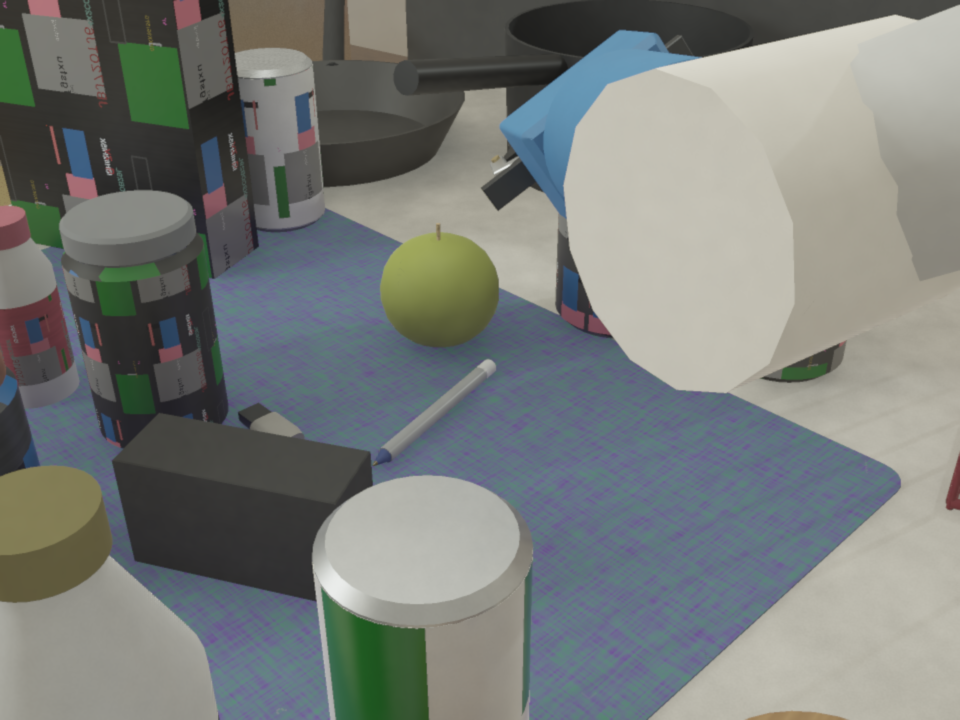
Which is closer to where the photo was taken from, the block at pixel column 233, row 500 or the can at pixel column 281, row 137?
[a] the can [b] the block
b
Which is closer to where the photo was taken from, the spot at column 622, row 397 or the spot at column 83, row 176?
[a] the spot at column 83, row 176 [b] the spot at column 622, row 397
b
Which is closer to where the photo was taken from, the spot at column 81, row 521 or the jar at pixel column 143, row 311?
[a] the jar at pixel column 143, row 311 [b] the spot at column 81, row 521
b
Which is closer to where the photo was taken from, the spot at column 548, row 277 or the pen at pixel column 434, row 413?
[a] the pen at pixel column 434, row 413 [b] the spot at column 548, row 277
a
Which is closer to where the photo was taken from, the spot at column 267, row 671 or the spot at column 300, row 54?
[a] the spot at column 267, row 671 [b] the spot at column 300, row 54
a
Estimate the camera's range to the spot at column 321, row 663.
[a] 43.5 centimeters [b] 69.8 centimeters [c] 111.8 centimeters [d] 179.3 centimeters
a
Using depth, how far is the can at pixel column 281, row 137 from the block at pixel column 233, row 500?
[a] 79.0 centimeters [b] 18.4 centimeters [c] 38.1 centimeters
c
